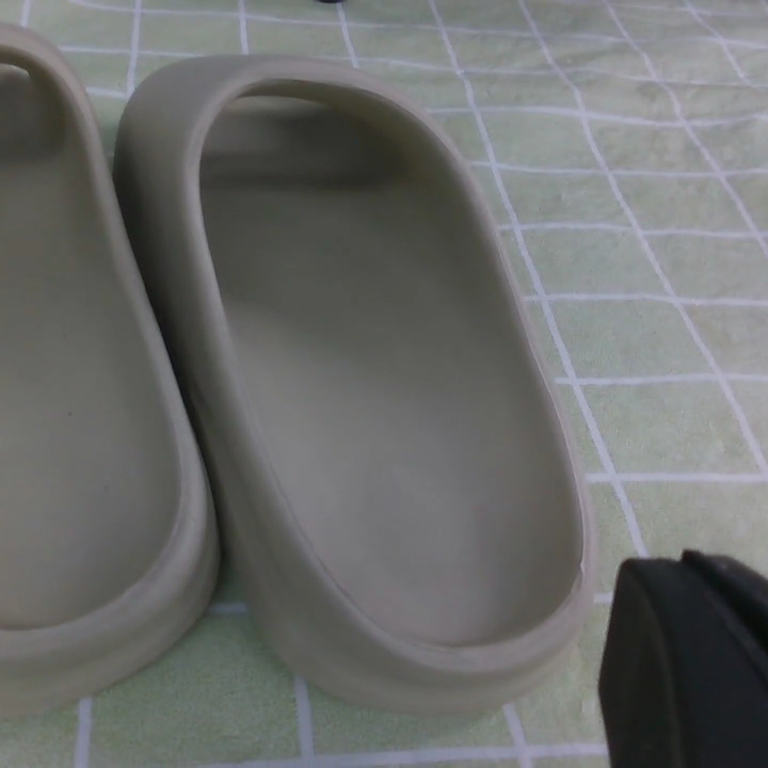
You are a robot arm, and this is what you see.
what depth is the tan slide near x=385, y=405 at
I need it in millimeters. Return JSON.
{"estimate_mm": 261}
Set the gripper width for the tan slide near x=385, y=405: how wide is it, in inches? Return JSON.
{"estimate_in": 3.7}
